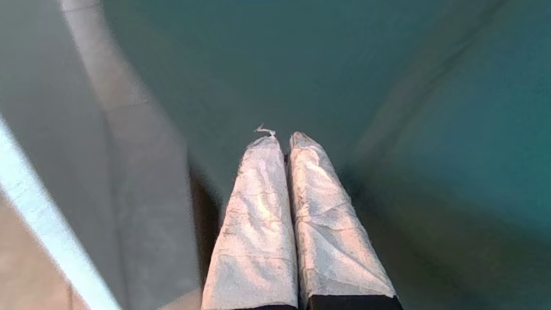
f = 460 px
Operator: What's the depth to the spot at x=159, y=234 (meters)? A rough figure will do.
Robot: 0.91 m
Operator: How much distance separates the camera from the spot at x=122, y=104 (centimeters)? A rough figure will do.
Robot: 120 cm
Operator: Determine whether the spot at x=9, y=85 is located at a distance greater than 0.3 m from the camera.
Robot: yes
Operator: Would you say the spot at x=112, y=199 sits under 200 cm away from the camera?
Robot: yes
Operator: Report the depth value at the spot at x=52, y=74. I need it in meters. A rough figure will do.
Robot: 0.71 m
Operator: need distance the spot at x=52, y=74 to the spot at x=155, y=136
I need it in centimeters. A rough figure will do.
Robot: 42 cm
